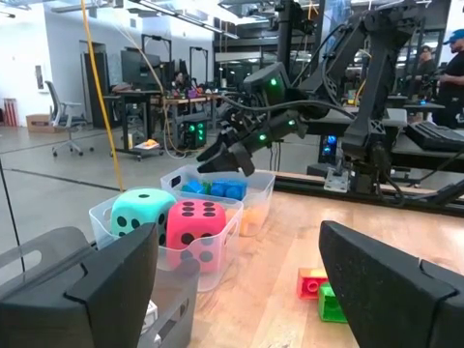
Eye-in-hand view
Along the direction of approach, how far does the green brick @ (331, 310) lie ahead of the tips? 18.4 centimeters from the fingertips.
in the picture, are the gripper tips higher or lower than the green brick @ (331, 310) In the picture, the gripper tips appear higher than the green brick @ (331, 310).
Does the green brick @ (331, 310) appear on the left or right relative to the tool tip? Right, as far as I can tell.
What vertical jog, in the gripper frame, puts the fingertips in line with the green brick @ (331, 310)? It's 20.8 centimeters down in the gripper's frame.
